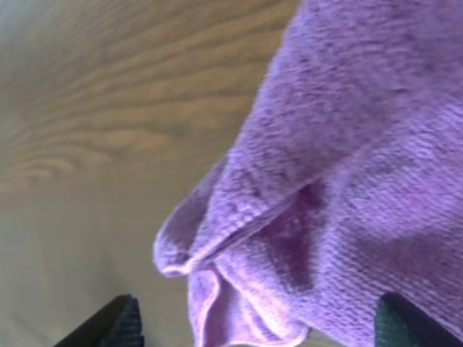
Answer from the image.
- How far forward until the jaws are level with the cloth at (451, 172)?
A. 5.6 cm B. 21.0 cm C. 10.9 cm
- A.
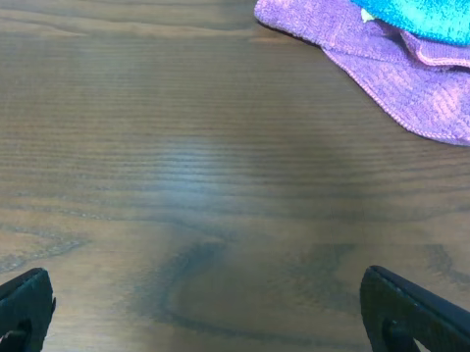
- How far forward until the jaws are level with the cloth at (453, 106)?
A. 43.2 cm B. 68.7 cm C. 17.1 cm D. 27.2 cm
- C.
